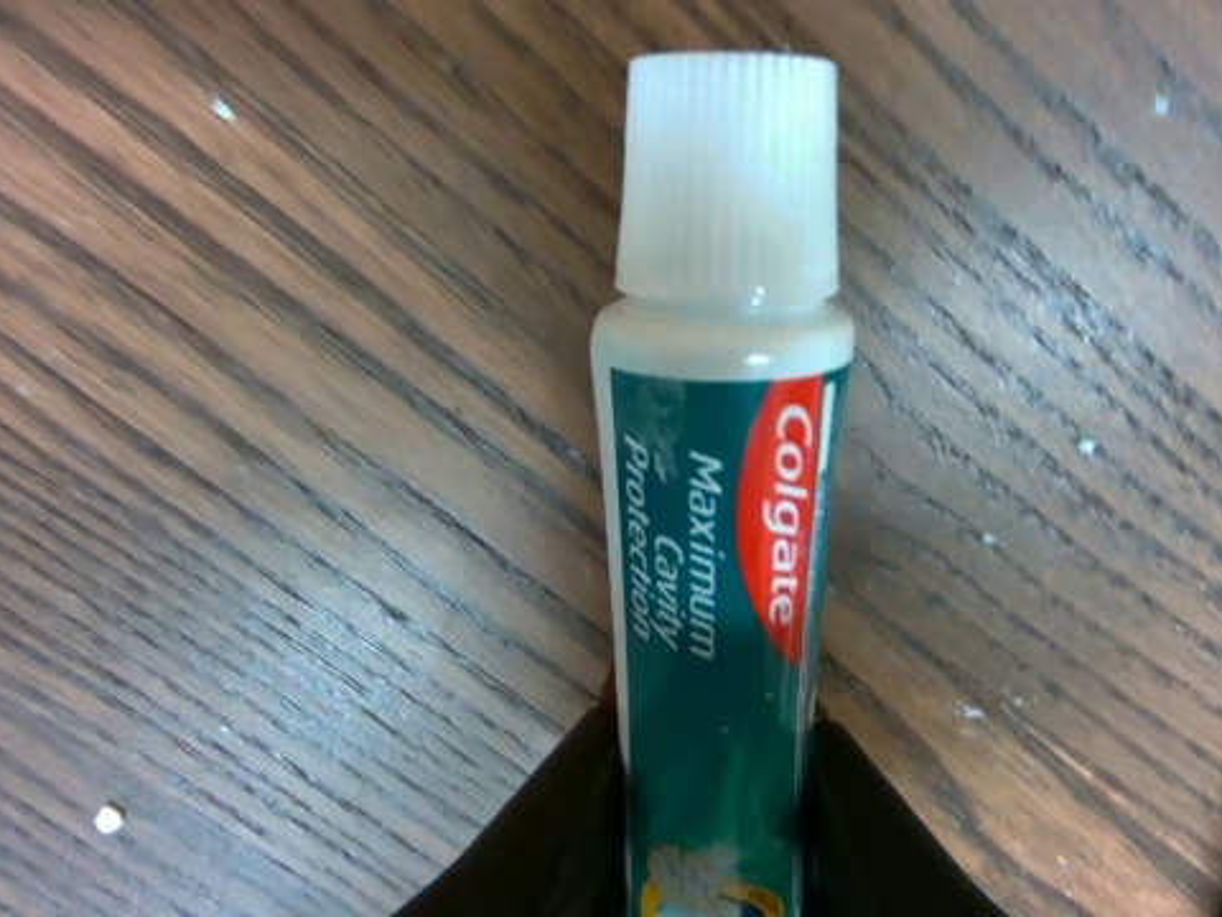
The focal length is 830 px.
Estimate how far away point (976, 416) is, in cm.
8.6
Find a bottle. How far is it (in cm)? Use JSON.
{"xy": [721, 347], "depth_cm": 6.3}
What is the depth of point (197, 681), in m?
0.10
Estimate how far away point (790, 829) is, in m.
0.08
